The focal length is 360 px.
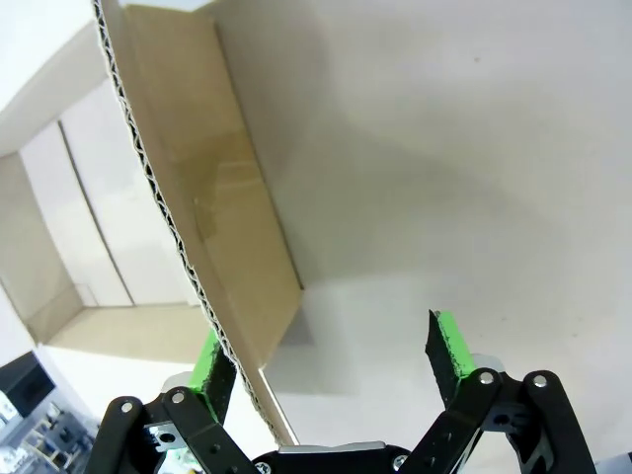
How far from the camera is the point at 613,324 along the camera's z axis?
0.242m

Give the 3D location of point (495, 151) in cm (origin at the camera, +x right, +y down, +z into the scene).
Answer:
(12.4, -6.5, 22.2)

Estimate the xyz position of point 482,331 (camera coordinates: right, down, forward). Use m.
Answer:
(0.145, 0.074, 0.285)

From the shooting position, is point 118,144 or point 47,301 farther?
point 47,301

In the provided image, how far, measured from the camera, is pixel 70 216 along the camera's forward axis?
366 millimetres

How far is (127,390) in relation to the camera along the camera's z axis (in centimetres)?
31.4

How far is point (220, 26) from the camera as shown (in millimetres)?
234

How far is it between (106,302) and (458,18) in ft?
1.594

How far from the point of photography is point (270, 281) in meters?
0.256

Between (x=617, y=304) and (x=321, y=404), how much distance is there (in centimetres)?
32.7

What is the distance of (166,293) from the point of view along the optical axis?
14.62 inches

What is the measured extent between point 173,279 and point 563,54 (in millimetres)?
400

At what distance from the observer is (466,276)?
0.269 metres

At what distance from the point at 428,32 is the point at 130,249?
13.74 inches

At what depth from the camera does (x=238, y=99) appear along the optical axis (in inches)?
10.14

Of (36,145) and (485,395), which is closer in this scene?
(485,395)

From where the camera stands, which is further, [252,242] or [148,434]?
[252,242]

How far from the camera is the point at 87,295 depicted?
42.6 centimetres

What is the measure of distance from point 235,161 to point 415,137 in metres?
0.124

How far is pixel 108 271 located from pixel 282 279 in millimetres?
249

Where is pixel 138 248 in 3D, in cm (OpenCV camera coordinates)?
(-18.9, 0.2, 35.4)

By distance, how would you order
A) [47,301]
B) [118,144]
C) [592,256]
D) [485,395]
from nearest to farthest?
1. [485,395]
2. [592,256]
3. [118,144]
4. [47,301]

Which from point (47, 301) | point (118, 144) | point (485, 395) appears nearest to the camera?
point (485, 395)
